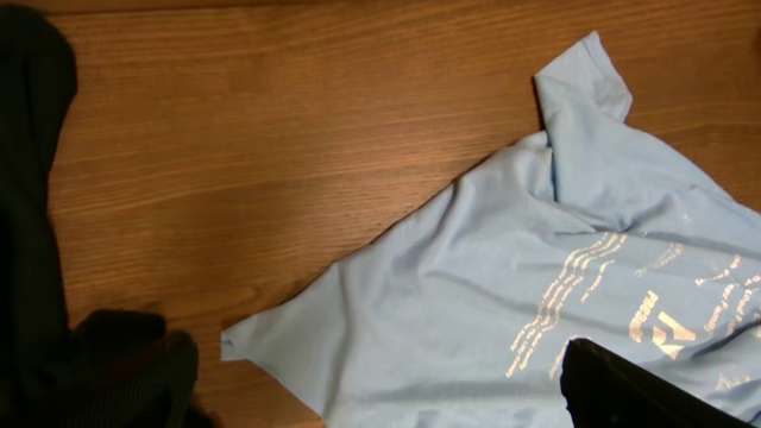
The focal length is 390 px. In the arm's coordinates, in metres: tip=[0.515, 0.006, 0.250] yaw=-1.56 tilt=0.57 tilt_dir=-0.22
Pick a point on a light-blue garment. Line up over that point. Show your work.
Light-blue garment: pixel (585, 241)
Going straight down, the gripper lands at: (337, 279)
Gap right in the image ≈ 0.245 m
Gap up in the image ≈ 0.037 m
Image right, in the arm's axes = (cos(yaw), sin(yaw)) = (cos(-1.56), sin(-1.56)) = (0.011, -1.000)
Image up, in the arm's axes = (-sin(yaw), cos(yaw)) = (1.000, 0.011)
Move = gap right * image right + gap up * image up = 0.245 * (0.011, -1.000) + 0.037 * (1.000, 0.011) = (0.040, -0.245) m
Goal = tip + move = (0.515, 0.006) + (0.040, -0.245) = (0.555, -0.239) m
Distance to move = sqrt(0.040^2 + (-0.245)^2) = 0.248 m
Lined up before moving (within 0.02 m)? 0.248 >= 0.02, so no
